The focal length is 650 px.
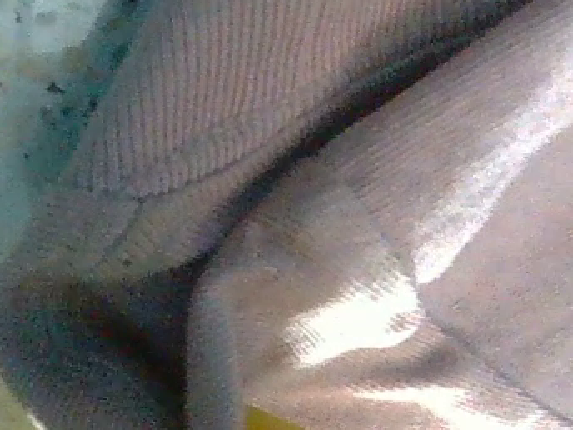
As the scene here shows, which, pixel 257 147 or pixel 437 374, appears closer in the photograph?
pixel 257 147

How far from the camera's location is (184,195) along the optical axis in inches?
2.64

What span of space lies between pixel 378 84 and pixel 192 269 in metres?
0.030

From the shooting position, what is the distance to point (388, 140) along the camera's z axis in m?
0.074

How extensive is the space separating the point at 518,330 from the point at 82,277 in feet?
0.225

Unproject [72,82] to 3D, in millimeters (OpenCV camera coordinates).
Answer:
(-21, -13, 62)

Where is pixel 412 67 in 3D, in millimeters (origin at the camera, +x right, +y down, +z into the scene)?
(14, -17, 76)

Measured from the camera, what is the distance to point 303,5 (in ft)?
0.210

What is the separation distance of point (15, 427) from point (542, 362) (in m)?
0.080

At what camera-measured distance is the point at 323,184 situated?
7.3cm

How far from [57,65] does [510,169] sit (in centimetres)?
5.5

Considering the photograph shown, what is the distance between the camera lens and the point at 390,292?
81 mm

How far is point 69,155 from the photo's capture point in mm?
65

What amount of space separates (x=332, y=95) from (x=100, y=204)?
28 mm

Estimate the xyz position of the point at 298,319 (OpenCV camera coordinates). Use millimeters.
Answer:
(1, 13, 81)

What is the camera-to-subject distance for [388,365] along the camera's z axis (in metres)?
0.096

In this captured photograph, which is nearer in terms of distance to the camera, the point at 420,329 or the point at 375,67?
the point at 375,67

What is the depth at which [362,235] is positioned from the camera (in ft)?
0.252

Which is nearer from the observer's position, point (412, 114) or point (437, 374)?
point (412, 114)

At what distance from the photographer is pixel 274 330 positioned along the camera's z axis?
0.082 m
